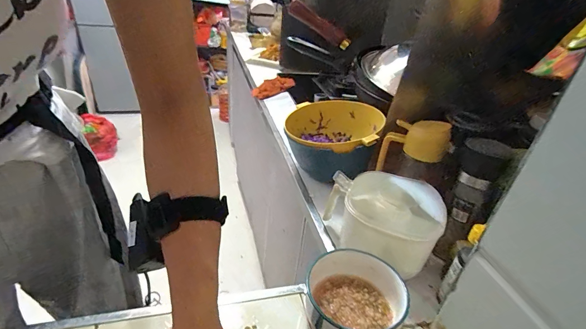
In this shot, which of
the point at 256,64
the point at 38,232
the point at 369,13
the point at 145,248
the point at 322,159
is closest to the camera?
the point at 145,248

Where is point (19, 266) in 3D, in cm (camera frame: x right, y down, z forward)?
(-35.7, 13.4, 41.9)

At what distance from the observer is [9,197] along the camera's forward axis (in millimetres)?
354

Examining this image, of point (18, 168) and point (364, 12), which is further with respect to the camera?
point (364, 12)

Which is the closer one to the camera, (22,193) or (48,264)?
(22,193)

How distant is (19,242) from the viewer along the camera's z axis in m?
0.391

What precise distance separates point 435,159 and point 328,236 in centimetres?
20.7

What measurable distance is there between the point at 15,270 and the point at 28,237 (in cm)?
6.2

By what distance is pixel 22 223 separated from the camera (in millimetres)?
381

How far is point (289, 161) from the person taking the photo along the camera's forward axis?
28.69 inches

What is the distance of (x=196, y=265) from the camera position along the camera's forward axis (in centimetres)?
27.8

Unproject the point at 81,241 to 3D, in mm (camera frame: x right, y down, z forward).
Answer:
(-316, 116, 482)

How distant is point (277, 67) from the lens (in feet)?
4.388

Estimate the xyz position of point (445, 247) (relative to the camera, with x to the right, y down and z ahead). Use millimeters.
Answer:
(232, 127, 495)

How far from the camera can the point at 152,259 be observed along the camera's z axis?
0.313m

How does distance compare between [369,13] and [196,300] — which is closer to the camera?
[196,300]

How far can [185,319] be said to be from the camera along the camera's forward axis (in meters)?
0.271

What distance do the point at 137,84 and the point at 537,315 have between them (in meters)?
0.397

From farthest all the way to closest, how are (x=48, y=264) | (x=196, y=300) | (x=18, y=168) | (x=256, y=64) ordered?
1. (x=256, y=64)
2. (x=48, y=264)
3. (x=18, y=168)
4. (x=196, y=300)

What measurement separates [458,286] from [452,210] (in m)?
0.160

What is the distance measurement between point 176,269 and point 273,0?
1867mm

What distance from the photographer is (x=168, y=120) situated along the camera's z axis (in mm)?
297

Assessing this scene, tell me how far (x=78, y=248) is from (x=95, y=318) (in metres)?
0.149
